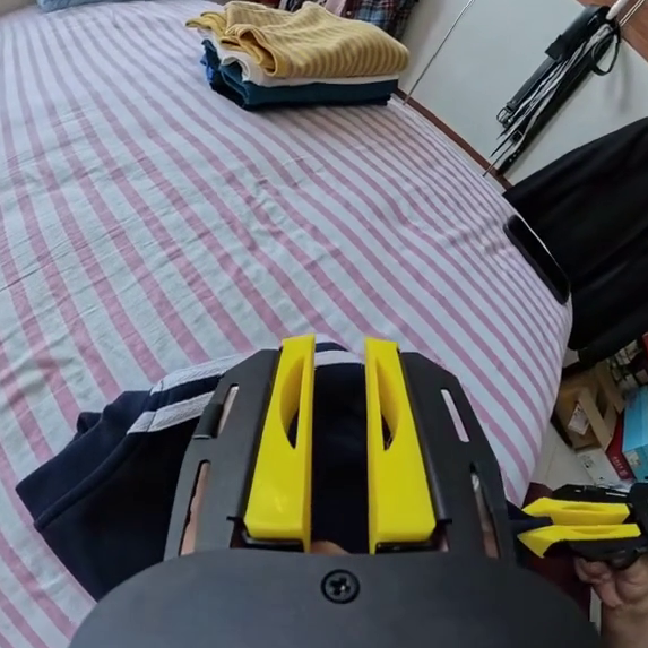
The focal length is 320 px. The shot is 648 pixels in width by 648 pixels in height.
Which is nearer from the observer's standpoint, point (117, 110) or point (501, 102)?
point (117, 110)

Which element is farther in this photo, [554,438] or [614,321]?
[554,438]

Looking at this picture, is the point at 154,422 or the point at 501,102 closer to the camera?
the point at 154,422

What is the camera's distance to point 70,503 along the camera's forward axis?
0.466ft

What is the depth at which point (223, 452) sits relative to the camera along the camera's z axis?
7.6 cm

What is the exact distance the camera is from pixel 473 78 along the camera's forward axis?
103.9 cm

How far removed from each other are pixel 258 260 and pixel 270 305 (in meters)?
0.06

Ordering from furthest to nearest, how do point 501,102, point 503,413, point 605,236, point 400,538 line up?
point 501,102 > point 605,236 > point 503,413 > point 400,538

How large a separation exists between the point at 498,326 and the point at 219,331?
37.3 centimetres

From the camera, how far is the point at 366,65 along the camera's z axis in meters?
0.50

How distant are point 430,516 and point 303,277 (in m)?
0.30

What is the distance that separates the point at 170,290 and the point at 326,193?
25.4 centimetres

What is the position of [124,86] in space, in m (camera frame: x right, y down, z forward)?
(-0.355, -0.427, 0.409)

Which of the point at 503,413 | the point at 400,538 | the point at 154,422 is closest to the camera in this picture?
the point at 400,538

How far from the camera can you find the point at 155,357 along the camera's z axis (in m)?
0.25

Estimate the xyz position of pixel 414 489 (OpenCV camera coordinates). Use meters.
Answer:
(0.021, 0.039, 0.067)

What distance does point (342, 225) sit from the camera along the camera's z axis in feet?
1.32

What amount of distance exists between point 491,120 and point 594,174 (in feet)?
1.66

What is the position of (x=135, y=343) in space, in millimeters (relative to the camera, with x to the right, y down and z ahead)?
(-164, 15, 248)

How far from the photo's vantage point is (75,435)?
0.19 meters

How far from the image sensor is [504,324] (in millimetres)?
428

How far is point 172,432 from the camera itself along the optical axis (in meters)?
0.19

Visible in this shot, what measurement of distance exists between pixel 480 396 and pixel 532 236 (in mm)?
496
